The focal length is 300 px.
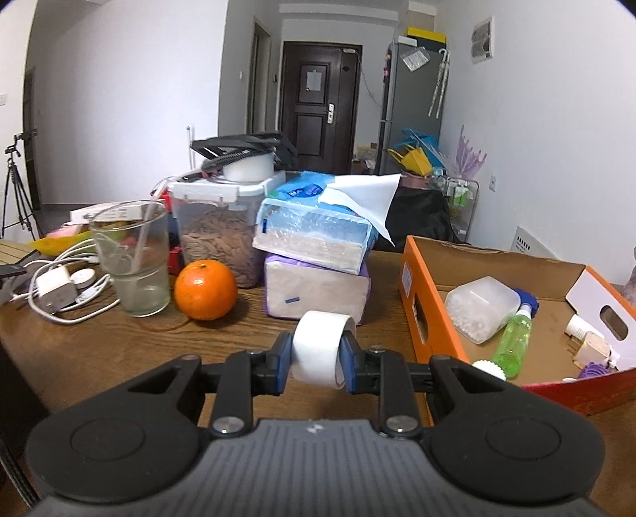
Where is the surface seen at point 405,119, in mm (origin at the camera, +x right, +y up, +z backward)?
(845, 1394, -2504)

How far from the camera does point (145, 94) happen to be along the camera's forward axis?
203.5 centimetres

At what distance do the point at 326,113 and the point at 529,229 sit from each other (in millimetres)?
3710

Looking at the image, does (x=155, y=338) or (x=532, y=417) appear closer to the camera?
(x=532, y=417)

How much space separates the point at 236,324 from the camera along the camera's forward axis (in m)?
0.288

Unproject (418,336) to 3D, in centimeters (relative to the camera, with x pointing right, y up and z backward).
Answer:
(9.4, -6.6, -25.8)

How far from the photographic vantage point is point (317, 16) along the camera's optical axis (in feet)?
10.594

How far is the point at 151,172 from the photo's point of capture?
7.858 ft

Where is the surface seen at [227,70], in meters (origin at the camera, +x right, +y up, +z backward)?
(-0.784, 1.711, -2.114)

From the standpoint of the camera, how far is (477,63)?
159.9 centimetres

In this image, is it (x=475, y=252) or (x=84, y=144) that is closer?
(x=475, y=252)

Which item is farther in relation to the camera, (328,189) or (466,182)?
(466,182)

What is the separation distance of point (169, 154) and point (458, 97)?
2.593 metres

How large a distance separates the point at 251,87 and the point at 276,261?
348.4 cm

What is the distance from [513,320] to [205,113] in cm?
258.3

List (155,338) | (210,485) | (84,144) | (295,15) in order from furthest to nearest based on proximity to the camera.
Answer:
1. (295,15)
2. (84,144)
3. (155,338)
4. (210,485)

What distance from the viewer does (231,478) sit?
4.2 centimetres

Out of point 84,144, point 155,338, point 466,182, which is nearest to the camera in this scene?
point 155,338

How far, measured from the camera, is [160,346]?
0.808 feet

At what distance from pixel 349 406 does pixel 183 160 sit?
2666 millimetres

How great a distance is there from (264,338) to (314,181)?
16.5 centimetres

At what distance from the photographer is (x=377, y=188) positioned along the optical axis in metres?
0.302

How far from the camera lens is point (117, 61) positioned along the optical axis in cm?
185.2
